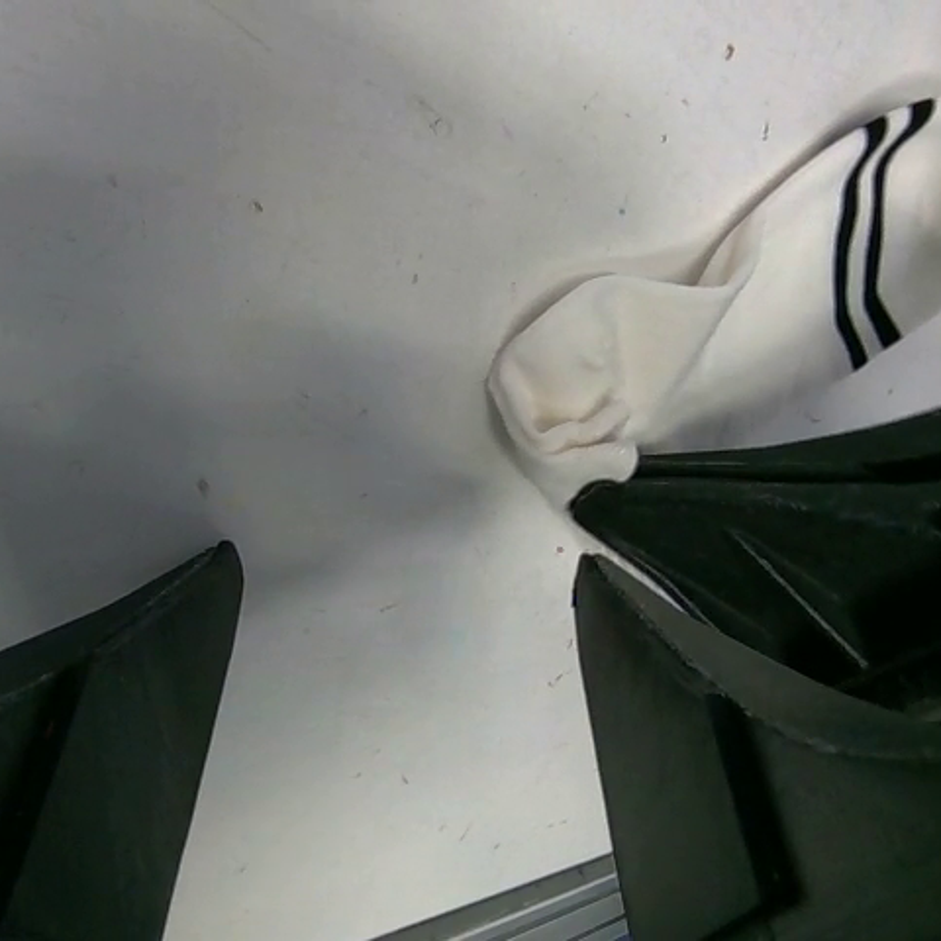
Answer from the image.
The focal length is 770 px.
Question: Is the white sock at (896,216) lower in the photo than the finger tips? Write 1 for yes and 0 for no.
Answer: 0.

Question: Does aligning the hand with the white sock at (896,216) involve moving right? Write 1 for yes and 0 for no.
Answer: 1

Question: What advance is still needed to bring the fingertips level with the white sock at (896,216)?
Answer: Roughly 129 millimeters.

